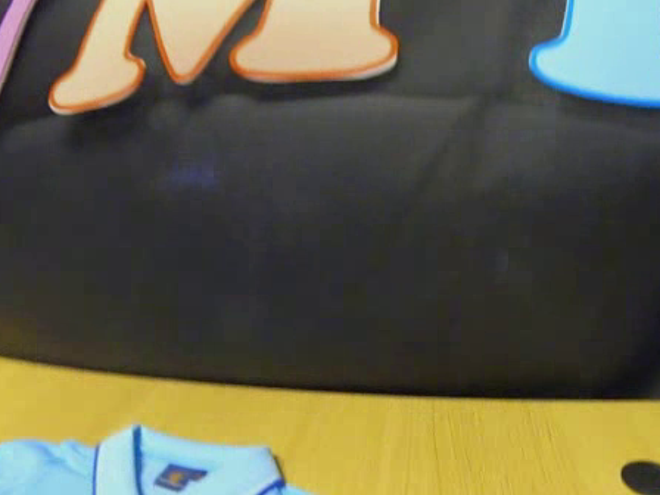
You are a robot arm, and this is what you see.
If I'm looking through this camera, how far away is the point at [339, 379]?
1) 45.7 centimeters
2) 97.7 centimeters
1

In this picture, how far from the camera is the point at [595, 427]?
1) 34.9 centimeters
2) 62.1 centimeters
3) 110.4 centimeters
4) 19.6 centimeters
1

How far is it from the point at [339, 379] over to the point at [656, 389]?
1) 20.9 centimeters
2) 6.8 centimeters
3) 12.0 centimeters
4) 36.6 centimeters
4

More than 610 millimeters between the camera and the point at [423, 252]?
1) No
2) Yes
1

